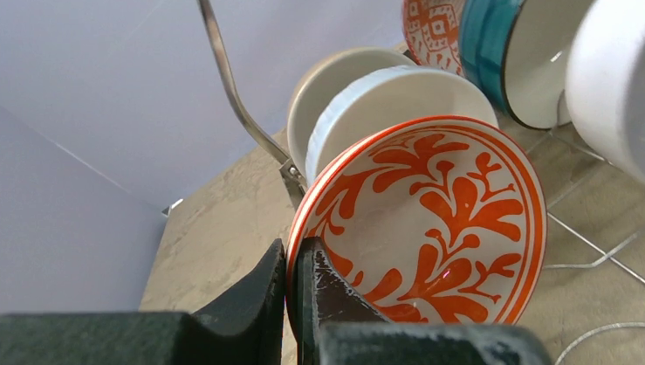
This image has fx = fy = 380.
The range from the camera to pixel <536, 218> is 156 millimeters.
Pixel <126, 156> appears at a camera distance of 639 millimeters.
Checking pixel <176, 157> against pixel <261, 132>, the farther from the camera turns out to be pixel <176, 157>.
